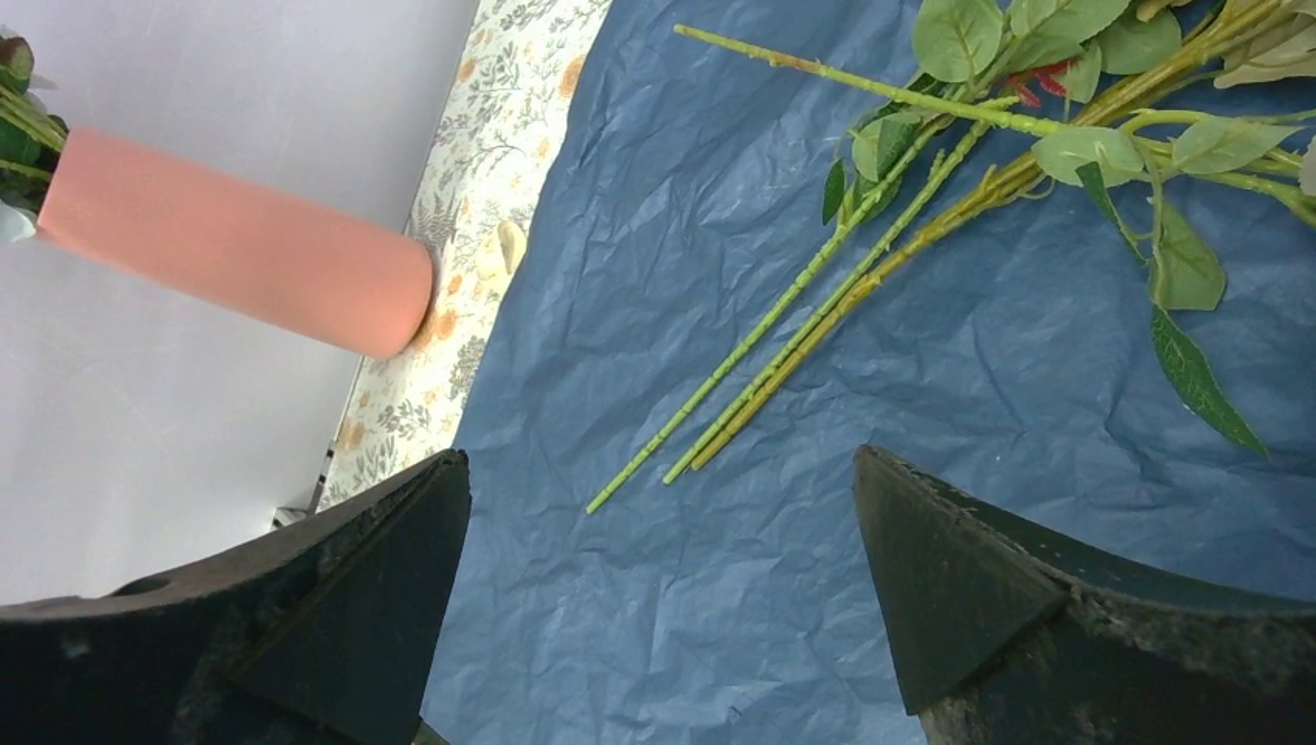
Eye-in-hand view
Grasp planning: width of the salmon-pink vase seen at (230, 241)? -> 0.10 metres, roughly.
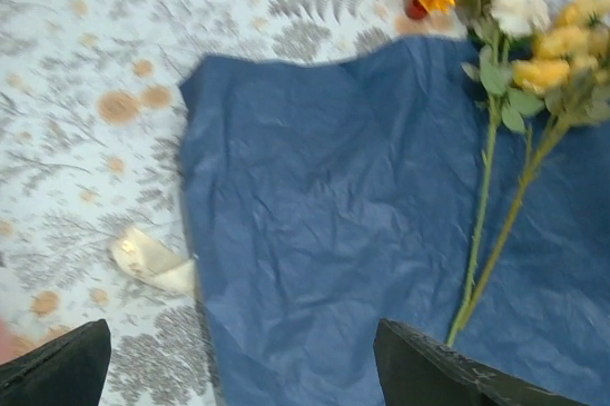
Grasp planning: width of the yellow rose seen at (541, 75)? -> 0.06 metres, roughly.
